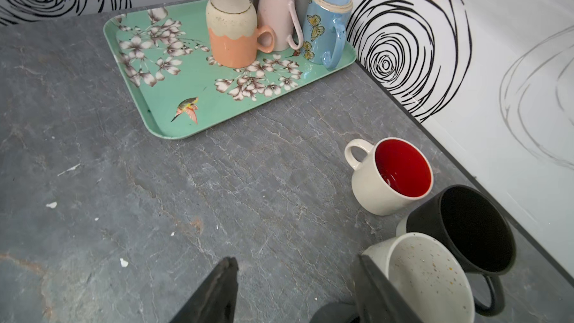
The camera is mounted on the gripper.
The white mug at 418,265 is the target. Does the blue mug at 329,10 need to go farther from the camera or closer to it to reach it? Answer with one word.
Closer
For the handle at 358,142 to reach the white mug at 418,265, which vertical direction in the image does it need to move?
Down
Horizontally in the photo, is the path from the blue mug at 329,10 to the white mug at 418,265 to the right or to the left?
Right
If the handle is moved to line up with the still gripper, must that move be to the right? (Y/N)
N
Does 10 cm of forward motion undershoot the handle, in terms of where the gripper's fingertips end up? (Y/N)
Y
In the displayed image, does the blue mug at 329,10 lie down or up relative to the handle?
Up
